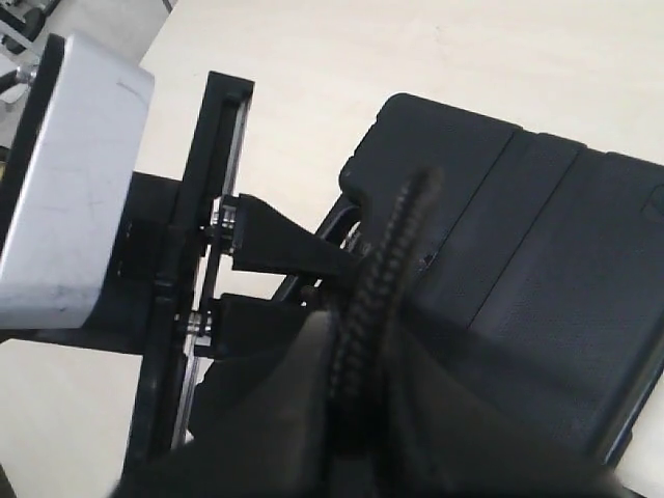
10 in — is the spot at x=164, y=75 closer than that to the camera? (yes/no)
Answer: No
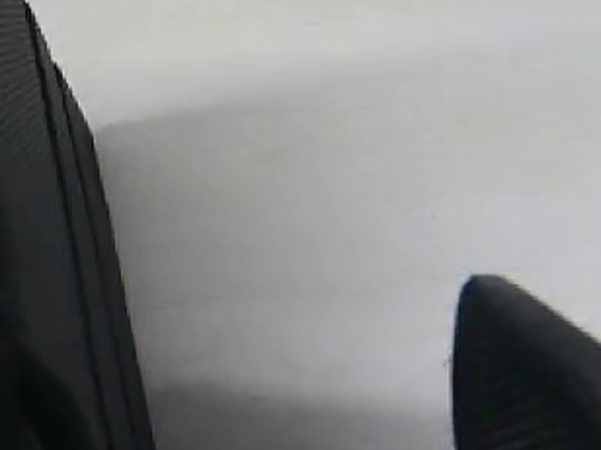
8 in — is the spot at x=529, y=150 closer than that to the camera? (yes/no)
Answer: No
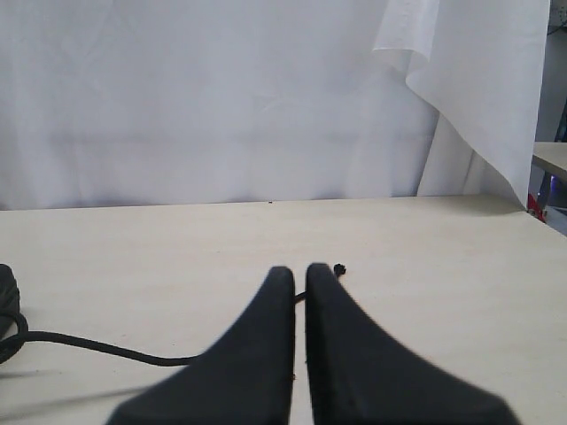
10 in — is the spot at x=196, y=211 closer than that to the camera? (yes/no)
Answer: No
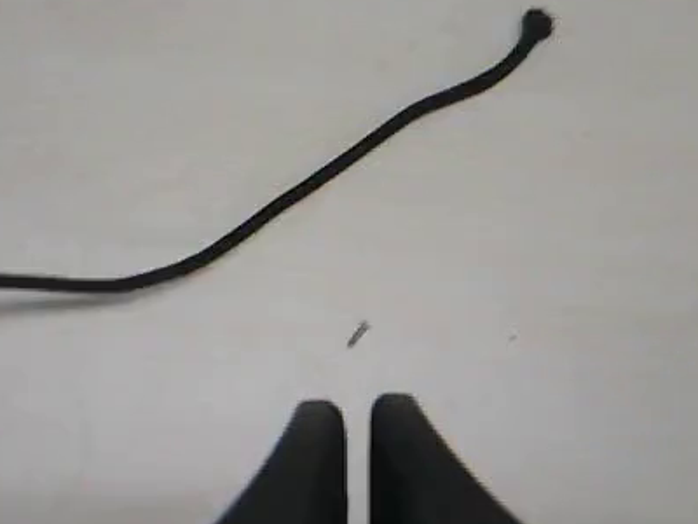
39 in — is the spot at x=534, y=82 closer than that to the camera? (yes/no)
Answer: Yes
